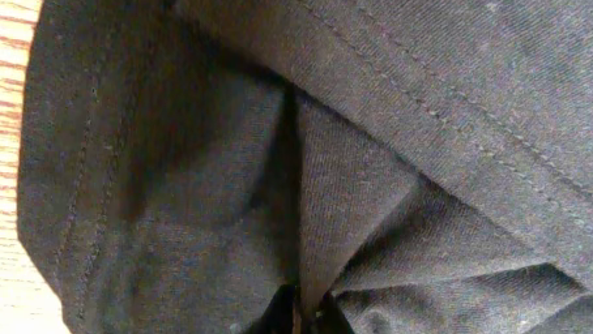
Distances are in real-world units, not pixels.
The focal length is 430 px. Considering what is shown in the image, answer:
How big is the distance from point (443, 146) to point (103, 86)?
3.05 inches

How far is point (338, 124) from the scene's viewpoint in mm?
97

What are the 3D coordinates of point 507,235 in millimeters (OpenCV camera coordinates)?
(53, 17, 106)

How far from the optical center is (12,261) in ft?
0.39

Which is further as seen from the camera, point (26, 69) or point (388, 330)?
point (388, 330)

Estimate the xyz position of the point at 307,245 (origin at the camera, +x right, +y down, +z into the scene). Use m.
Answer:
(0.003, 0.019, 0.102)

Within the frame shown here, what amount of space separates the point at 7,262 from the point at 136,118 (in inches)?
2.38

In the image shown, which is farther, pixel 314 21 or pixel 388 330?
pixel 388 330

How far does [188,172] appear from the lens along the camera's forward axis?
10.2 centimetres

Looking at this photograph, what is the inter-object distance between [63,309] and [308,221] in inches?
2.99

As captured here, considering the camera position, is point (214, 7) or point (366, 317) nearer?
point (214, 7)

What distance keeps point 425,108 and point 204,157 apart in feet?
0.17

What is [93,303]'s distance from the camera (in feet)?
0.38

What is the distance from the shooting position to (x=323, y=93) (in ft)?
0.30

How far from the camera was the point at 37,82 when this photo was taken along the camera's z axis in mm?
97

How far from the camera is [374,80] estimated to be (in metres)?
0.09

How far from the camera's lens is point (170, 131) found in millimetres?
99

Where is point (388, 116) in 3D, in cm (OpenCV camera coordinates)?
(2.1, -1.1, 9.5)

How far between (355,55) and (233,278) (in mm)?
64

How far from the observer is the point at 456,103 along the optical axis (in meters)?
0.10

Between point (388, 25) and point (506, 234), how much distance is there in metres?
0.06
